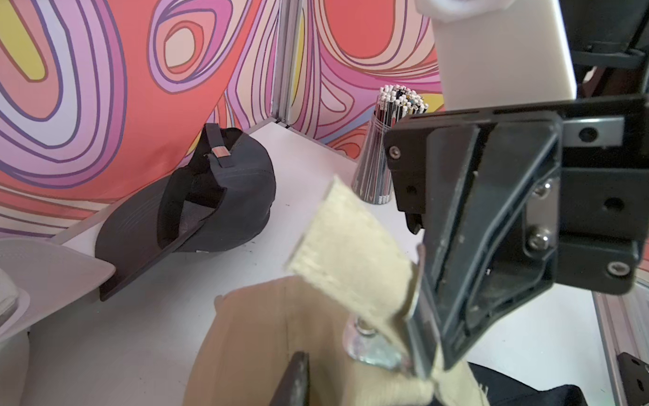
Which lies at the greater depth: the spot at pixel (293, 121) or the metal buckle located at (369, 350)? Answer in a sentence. Between the spot at pixel (293, 121) and the metal buckle located at (369, 350), the one lying at greater depth is the spot at pixel (293, 121).
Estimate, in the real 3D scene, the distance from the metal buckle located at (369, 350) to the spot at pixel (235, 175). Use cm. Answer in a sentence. The distance of the metal buckle located at (369, 350) from the spot at pixel (235, 175) is about 32.9 centimetres.
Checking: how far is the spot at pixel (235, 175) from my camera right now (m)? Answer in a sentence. The distance from the camera to the spot at pixel (235, 175) is 0.378 metres.
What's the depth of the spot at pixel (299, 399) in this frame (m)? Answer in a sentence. The camera sees the spot at pixel (299, 399) at a depth of 0.078 metres.
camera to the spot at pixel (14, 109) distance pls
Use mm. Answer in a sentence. From the lens, the spot at pixel (14, 109) is about 355 millimetres away.
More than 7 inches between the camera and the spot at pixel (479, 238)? no
